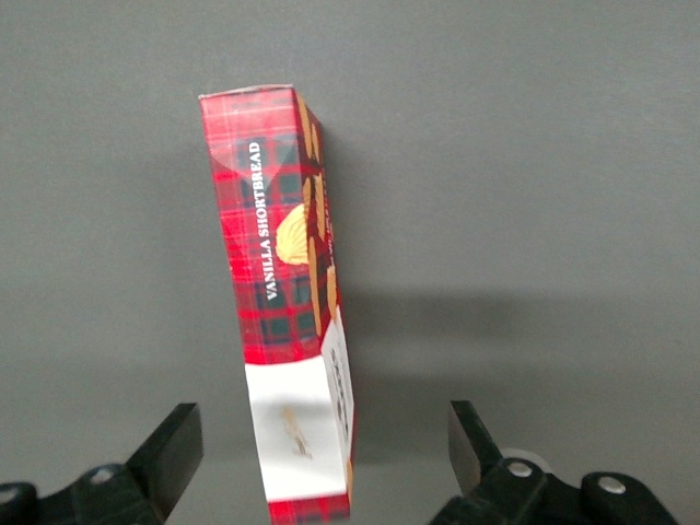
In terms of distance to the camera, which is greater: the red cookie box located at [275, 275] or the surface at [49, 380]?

The surface at [49, 380].

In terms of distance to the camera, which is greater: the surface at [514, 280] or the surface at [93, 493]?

The surface at [514, 280].

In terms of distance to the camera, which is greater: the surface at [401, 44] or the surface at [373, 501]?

The surface at [373, 501].

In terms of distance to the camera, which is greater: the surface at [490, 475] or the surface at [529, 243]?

The surface at [529, 243].

